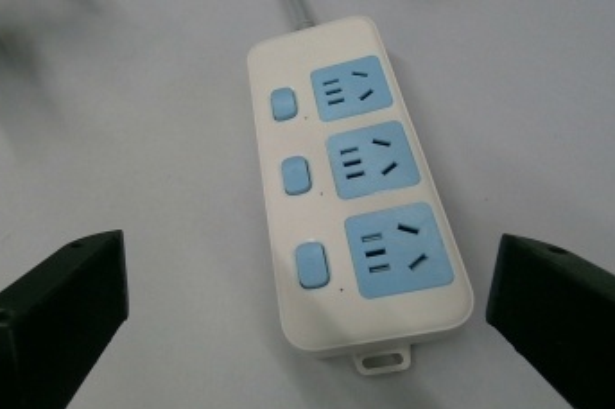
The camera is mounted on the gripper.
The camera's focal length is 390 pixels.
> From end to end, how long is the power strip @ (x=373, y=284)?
Roughly 0.175 m at its longest.
